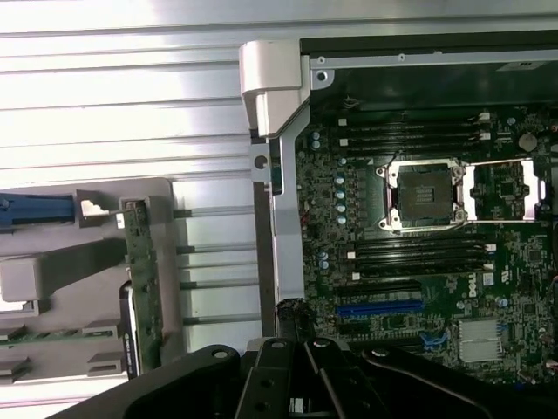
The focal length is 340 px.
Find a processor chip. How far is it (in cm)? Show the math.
Position in the image: (425, 192)
Edge pixels: (398, 193), (452, 192)
Apparent span = √((452 - 398)² + (193 - 192)²) = 54 px
Real span ≈ 5.7 cm
Depth = focal length × real span / apparent span = 340 × 5.7 / 54 = 35.9 cm
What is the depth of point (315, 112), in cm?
34.6
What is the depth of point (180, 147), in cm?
37.2
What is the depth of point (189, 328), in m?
0.38
